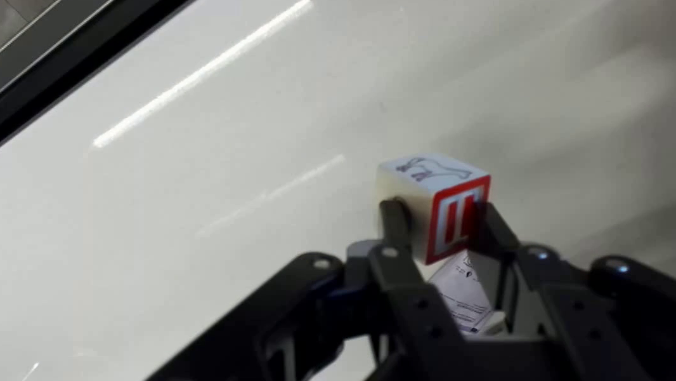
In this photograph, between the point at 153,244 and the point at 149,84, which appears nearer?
the point at 149,84

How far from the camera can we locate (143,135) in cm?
27.1

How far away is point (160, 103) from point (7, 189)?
11.9 cm

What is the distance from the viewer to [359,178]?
288 mm

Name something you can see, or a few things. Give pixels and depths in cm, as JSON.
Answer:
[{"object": "small white cube", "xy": [439, 206], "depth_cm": 15.7}]

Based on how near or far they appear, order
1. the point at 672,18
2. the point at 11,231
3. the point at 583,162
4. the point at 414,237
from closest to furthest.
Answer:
1. the point at 414,237
2. the point at 672,18
3. the point at 583,162
4. the point at 11,231

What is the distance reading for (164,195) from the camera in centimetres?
29.6

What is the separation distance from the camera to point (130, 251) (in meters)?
0.324

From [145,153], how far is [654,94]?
29.2 cm

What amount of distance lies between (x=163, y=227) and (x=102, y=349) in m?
0.150

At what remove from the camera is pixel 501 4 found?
0.226m

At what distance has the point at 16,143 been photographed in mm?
274

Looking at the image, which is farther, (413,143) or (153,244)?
(153,244)

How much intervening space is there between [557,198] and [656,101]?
78mm

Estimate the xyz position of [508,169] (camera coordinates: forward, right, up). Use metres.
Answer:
(0.284, 0.105, 0.013)

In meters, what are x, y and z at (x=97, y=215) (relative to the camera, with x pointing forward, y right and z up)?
(0.305, -0.155, -0.016)

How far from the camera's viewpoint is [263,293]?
0.108 metres

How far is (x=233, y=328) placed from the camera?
0.315ft
